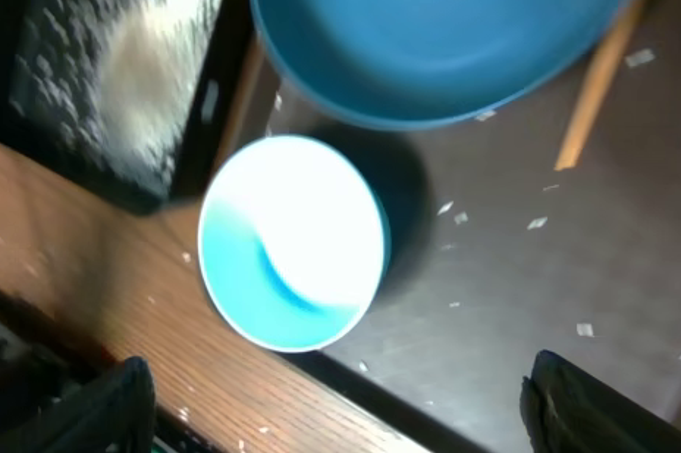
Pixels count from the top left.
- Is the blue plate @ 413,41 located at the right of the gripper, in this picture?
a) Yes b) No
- a) Yes
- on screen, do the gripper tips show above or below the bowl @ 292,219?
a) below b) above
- a) below
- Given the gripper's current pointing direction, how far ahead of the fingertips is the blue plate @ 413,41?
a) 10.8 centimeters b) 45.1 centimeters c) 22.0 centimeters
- c) 22.0 centimeters
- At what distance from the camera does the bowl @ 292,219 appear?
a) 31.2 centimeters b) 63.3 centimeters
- a) 31.2 centimeters
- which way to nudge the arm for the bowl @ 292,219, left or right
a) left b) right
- a) left
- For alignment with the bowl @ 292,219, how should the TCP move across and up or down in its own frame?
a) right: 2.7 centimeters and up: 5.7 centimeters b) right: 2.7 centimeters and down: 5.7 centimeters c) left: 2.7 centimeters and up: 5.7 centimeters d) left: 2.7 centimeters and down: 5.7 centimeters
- d) left: 2.7 centimeters and down: 5.7 centimeters
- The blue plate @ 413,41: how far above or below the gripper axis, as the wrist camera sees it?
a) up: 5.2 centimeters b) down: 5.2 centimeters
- a) up: 5.2 centimeters
